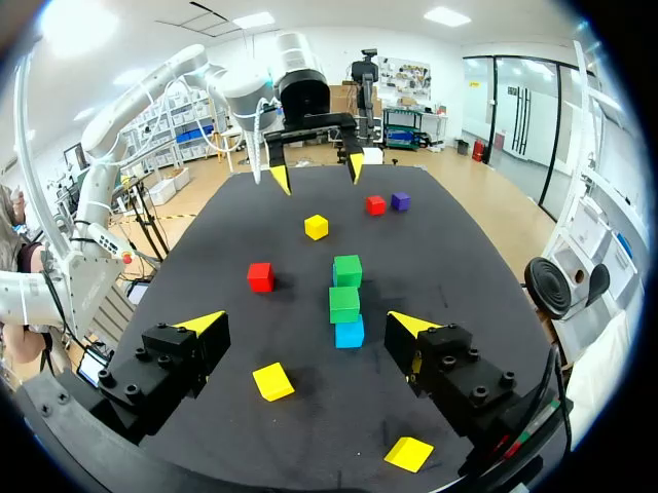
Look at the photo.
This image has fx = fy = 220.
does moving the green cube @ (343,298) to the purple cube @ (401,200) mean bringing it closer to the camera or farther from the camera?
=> Farther
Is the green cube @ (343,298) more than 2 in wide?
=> No
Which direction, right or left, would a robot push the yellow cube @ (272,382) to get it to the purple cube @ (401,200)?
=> Right
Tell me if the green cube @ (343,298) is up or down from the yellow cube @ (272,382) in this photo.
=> Up
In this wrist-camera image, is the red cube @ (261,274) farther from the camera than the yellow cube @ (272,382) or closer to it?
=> Farther
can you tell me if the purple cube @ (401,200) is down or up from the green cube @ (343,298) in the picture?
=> Up
